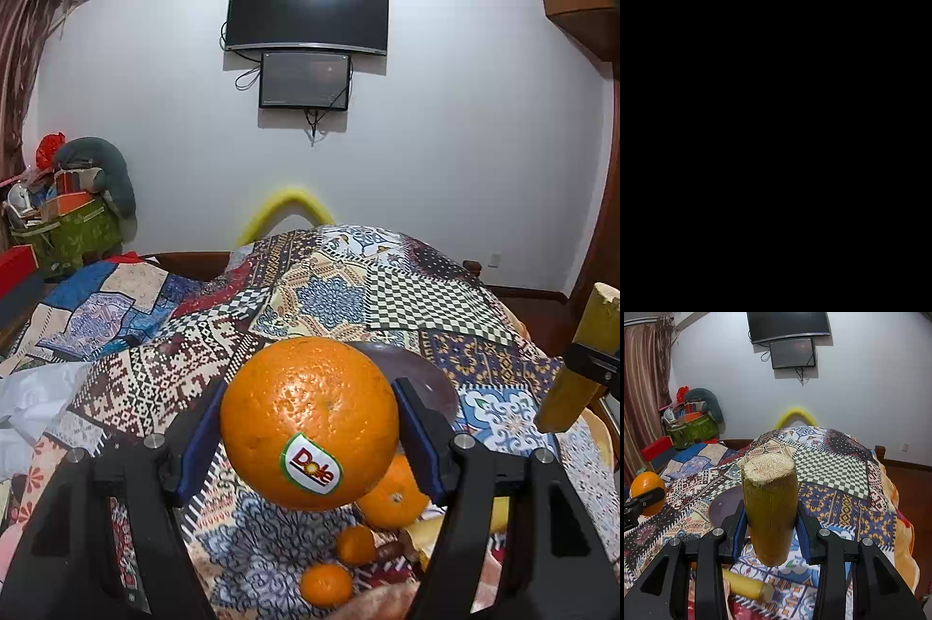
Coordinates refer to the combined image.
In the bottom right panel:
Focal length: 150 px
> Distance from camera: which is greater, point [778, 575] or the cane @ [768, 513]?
point [778, 575]
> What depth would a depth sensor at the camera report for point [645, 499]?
12.0 cm
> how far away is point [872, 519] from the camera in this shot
25.4 cm
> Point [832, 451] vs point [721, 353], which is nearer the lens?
point [832, 451]
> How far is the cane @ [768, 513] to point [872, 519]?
28.3 cm
